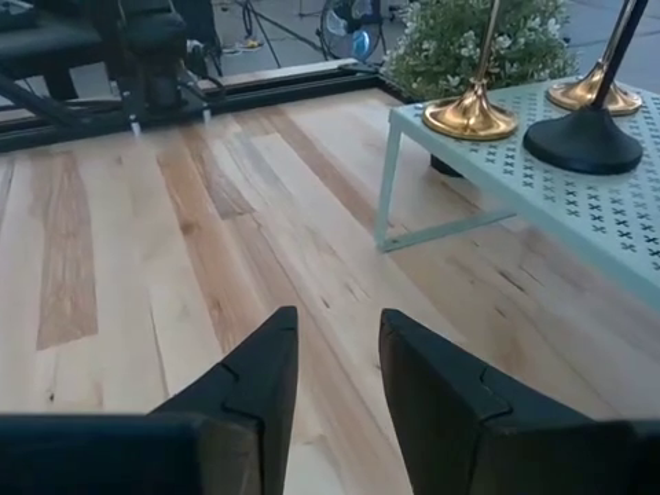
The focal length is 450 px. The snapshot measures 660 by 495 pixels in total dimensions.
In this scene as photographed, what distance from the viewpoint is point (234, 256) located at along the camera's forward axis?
1.373ft

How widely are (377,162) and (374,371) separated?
0.32 meters

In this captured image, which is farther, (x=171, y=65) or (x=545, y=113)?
(x=171, y=65)

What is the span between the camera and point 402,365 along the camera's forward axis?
0.292 ft

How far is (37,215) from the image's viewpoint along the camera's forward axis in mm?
468

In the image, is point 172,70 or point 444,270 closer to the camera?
point 444,270

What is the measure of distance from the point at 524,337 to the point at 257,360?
0.32 meters

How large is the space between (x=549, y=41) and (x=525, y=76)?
0.108 ft

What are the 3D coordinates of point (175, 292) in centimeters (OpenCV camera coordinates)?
(-13.4, 3.9, 37.9)

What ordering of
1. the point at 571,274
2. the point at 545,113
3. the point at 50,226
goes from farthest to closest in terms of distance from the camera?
the point at 50,226 → the point at 571,274 → the point at 545,113

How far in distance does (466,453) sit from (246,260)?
14.32 inches

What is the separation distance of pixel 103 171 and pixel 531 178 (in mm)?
493

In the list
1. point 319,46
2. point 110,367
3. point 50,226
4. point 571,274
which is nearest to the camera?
point 110,367

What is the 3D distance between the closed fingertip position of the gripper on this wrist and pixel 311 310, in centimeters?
25.9

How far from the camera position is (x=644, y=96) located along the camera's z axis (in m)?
0.38

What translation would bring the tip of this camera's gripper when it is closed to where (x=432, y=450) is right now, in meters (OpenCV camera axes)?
(0.015, 0.015, -0.033)

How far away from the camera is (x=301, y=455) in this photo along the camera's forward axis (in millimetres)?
269

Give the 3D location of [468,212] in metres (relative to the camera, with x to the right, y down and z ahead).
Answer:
(0.144, -0.037, 0.482)

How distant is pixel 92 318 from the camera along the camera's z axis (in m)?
0.35

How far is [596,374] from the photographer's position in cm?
32.2

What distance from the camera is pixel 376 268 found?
0.41m

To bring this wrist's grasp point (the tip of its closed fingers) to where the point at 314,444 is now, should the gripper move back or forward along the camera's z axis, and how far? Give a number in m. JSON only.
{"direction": "forward", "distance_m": 0.165}

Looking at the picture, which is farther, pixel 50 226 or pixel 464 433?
pixel 50 226

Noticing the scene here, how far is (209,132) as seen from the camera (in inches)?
25.13

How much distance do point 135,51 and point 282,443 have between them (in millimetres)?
667

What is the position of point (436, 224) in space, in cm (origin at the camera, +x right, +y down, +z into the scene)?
(10.7, -2.3, 46.3)

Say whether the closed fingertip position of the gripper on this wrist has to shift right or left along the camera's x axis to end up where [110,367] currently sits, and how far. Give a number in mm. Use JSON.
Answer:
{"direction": "left", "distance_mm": 163}
